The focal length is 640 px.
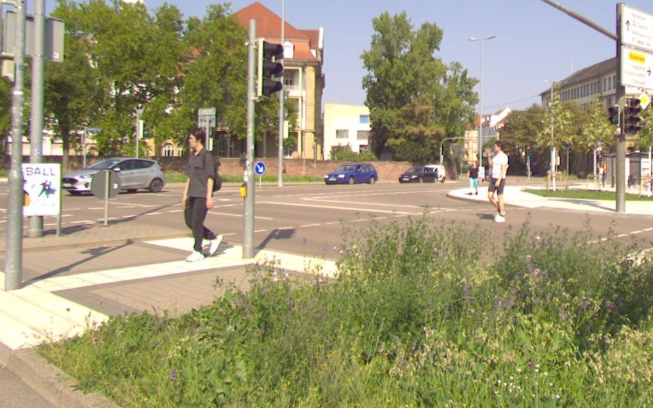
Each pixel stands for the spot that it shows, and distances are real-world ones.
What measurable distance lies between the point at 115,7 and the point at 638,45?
66.2 m

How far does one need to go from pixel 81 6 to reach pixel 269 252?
6969cm

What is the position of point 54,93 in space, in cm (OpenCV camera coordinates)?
(-2112, -868, 5402)

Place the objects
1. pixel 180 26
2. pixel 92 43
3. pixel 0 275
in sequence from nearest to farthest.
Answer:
pixel 0 275, pixel 180 26, pixel 92 43

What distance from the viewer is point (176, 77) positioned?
75.0 m

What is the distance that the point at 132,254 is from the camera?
10.6 metres

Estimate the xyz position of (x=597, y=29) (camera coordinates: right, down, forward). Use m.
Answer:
(7.59, -4.73, 16.73)

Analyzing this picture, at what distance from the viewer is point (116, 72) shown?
69.9 metres

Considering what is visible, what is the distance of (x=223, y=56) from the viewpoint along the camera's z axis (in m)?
69.2

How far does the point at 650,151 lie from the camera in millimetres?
27855

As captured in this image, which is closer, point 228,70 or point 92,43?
point 228,70

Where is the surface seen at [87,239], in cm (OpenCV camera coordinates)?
(-399, 55, 1182)

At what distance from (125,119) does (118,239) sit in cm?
6444

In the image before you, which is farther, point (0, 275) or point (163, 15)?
point (163, 15)

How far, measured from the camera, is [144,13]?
74004 mm

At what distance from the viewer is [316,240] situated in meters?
12.2

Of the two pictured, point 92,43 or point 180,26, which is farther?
point 92,43

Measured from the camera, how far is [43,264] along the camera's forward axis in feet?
31.6

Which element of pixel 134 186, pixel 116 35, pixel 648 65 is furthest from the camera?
pixel 116 35

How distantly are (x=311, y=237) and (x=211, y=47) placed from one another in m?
59.4

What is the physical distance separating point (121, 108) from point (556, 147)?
52458 mm

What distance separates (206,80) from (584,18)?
55.7m

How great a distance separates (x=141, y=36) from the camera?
226 feet
